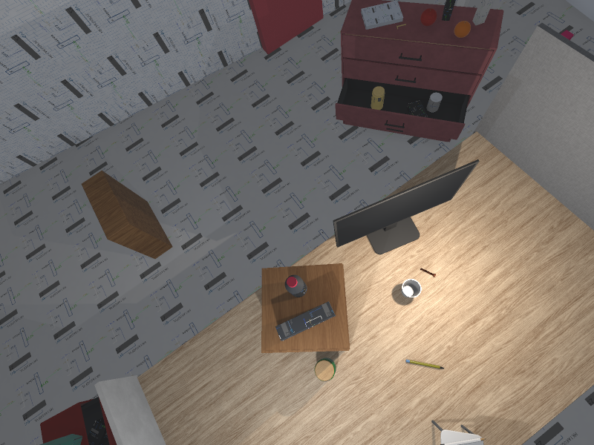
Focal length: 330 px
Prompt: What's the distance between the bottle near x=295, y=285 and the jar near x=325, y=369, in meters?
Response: Around 0.47 meters.

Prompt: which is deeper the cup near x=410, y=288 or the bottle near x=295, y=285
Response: The cup.

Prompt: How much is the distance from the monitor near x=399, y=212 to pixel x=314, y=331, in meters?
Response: Around 0.57 meters.

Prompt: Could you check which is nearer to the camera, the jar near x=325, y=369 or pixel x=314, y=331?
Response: Pixel x=314, y=331.

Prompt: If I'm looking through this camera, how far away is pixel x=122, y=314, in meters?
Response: Around 2.41 meters.

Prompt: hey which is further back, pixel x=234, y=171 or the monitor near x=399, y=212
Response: Pixel x=234, y=171.

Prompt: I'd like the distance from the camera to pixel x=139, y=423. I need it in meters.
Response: Around 1.31 meters.

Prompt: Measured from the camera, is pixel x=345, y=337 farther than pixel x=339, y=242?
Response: No.

